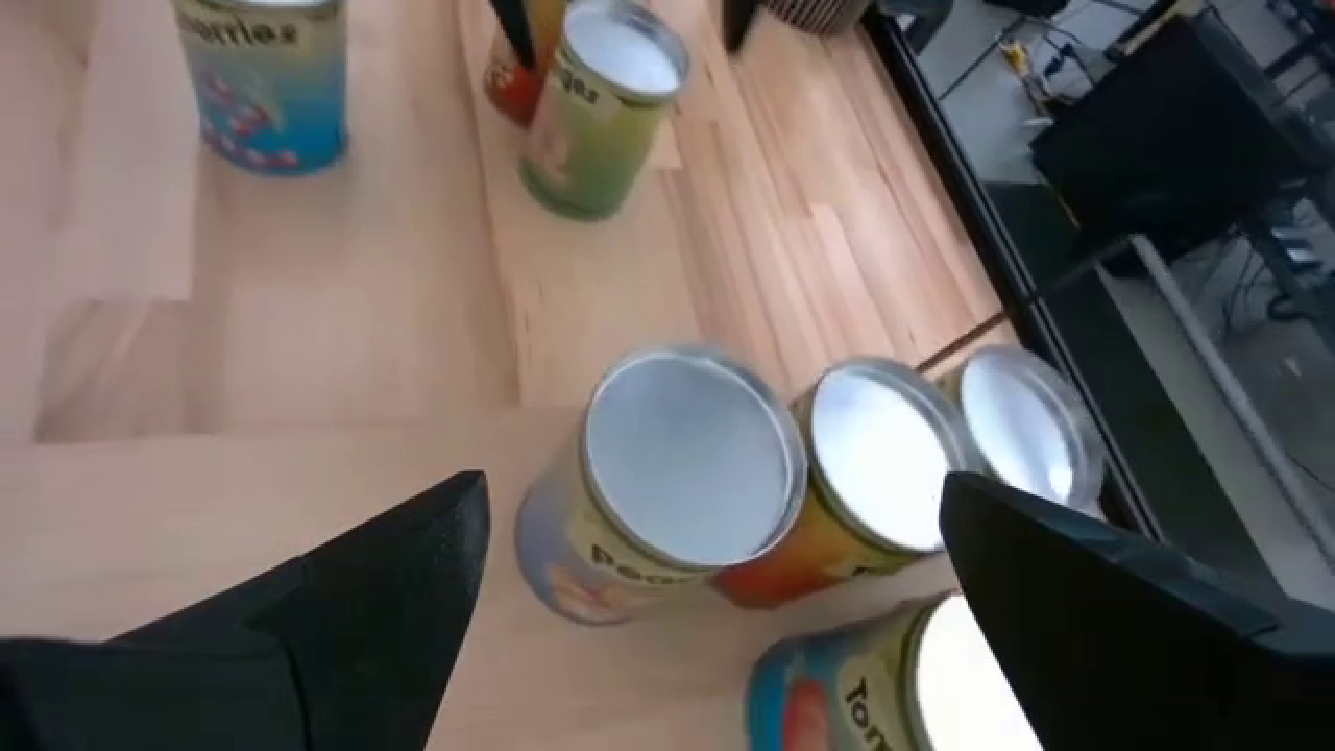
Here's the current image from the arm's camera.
If the image is cropped to the columns between its right edge and the green can located at (x=622, y=59)'s center, is the corn can located at (x=883, y=426)'s center inside the crop? Answer: yes
Which would a tape measure from the camera show a smaller reading for, the green can located at (x=622, y=59) or the silver lid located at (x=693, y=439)? Answer: the silver lid
Which would be the incorrect pick if the instruction was 'take the one on the left in this view', the corn can located at (x=883, y=426) or the green can located at (x=622, y=59)? Answer: the corn can
